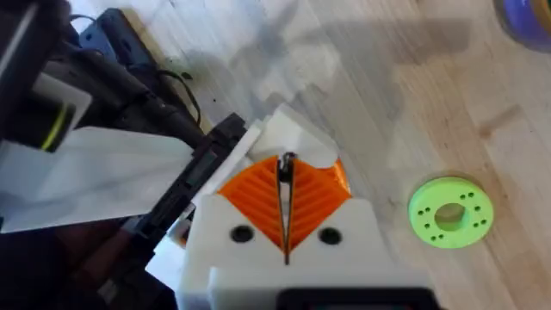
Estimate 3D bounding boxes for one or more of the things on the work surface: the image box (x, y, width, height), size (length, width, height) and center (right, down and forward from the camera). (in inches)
lime green plastic disc: [408, 177, 85, 72], [3.5, 3.4, 0.8], [8.1, 2.6, 14.7] in

